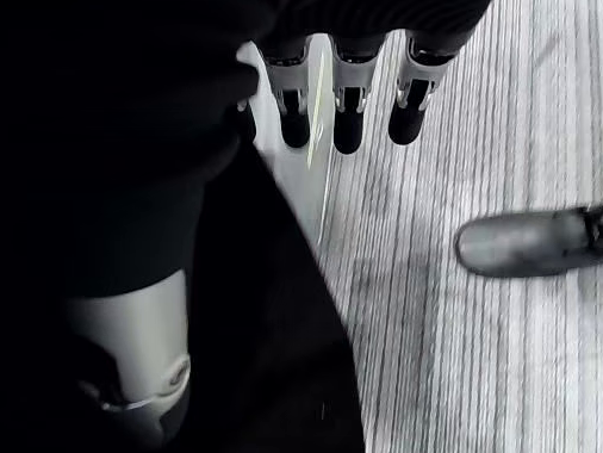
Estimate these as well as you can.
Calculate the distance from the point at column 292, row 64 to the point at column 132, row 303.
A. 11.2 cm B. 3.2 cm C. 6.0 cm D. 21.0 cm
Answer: A
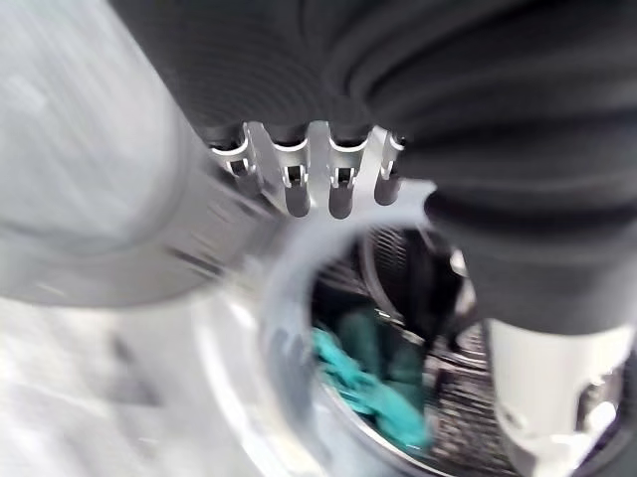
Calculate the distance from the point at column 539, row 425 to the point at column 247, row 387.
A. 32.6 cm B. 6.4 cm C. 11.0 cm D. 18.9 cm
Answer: A
